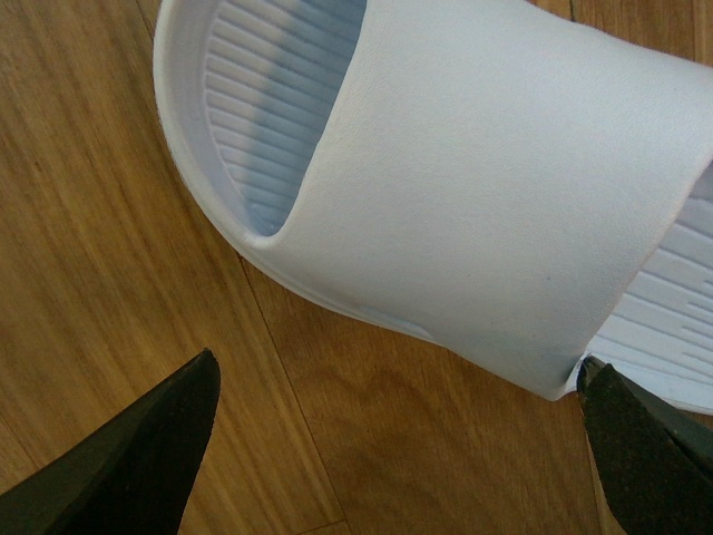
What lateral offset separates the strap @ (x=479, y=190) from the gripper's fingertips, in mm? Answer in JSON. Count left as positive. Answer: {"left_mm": -15}
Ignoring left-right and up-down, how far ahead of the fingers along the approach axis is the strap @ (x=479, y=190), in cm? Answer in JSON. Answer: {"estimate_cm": 0.7}
